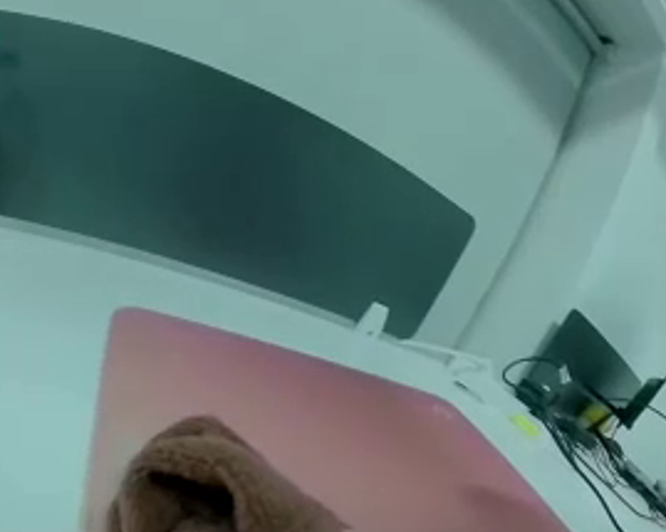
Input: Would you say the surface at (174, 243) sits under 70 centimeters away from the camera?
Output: yes
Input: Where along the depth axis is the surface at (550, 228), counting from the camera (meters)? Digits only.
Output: 1.055
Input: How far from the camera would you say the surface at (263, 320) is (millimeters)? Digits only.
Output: 441
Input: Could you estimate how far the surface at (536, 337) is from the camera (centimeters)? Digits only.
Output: 97.1
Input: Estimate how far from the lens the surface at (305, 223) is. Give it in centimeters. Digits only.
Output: 53.9
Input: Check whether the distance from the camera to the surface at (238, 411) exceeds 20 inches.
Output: no
